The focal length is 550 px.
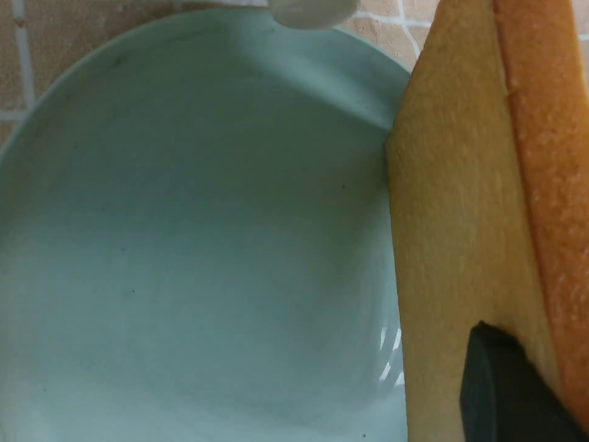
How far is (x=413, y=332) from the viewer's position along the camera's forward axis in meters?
0.18

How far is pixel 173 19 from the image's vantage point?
17.3cm

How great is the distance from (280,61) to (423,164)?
6.6 cm

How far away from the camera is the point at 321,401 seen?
0.19 m

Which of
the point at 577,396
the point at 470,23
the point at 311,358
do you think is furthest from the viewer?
the point at 311,358

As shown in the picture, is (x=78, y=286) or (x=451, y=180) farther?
(x=78, y=286)

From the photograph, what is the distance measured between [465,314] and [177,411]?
0.09 metres

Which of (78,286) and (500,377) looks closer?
(500,377)

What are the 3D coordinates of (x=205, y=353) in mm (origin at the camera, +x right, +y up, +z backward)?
(-28, -41, -173)

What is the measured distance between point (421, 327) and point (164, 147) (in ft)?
0.32

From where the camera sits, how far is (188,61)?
176 mm

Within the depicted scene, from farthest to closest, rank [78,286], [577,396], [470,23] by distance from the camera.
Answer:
[78,286]
[470,23]
[577,396]

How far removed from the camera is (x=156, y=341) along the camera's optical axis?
0.546 feet

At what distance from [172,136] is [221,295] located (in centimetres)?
5.3

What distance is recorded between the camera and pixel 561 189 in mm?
93

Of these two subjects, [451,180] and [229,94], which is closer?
[451,180]

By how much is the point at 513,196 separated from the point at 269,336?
0.11m

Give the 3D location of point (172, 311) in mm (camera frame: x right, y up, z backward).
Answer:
(-37, -28, -170)

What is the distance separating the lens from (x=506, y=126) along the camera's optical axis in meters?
0.10

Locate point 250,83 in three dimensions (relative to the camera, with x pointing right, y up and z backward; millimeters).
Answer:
(-15, 46, -187)

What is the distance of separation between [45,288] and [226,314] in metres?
0.05

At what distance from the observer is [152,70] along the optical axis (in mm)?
171

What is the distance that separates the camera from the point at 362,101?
20.9 cm
